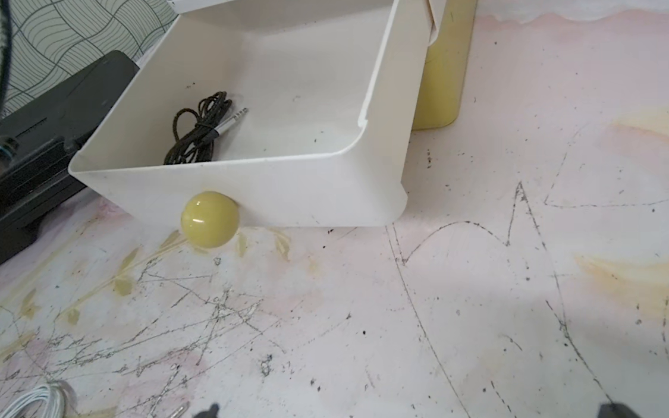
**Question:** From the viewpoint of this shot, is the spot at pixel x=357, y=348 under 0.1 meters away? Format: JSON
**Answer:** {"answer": false}

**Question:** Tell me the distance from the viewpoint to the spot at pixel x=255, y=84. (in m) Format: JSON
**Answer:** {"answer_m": 0.338}

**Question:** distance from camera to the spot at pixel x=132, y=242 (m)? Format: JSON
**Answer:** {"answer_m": 0.433}

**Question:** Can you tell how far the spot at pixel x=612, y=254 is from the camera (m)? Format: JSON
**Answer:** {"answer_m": 0.214}

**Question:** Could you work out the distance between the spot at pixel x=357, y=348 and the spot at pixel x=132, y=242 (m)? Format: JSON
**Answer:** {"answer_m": 0.276}

